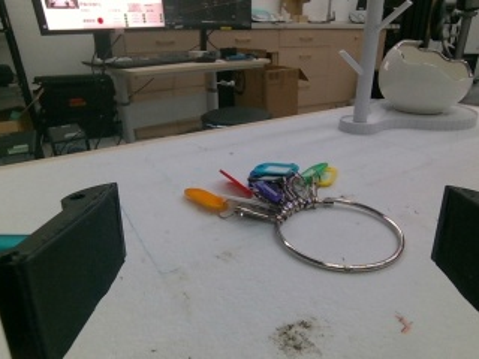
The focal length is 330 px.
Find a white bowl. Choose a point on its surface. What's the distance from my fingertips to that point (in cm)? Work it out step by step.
Where the fingertips would meet: pixel (273, 201), depth ≈ 11.4 cm
White bowl: pixel (424, 80), depth ≈ 47.0 cm
Forward = object depth - fingertip depth = 47.0 - 11.4 = 35.6 cm
Right of the fingertips ≈ 25.1 cm
Down from the fingertips ≈ -15.3 cm
Straight-line distance = sqrt(forward^2 + right^2 + down^2) = sqrt(35.6^2 + 25.1^2 + (-15.3)^2) = 46.2 cm
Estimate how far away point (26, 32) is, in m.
2.53
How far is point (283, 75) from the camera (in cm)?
230.8
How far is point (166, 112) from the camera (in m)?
2.15
